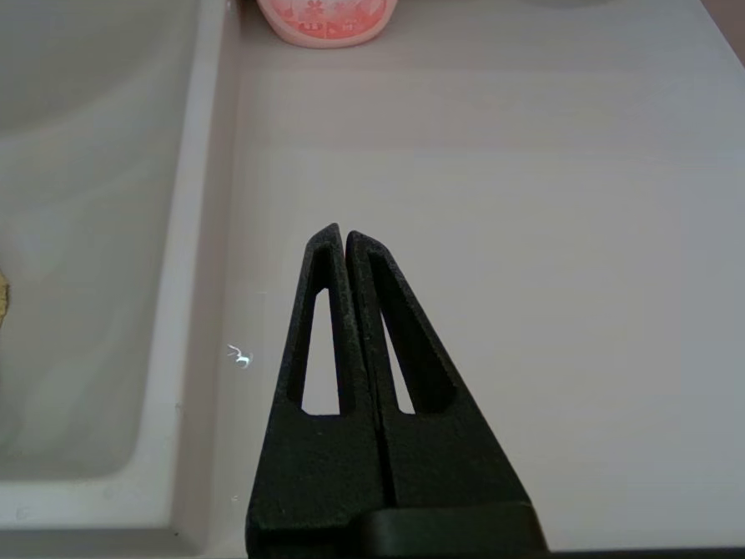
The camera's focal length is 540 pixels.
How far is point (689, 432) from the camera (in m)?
0.26
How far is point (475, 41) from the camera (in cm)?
39.9
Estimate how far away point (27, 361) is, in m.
0.31
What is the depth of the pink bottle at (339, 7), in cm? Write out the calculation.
Physical size ≈ 9.5 cm
Edges: (259, 7), (395, 7)
Apparent size = 395 - 259 = 136 px
Depth = focal length · physical size / apparent size = 540 · 9.5 / 136 = 37.7 cm
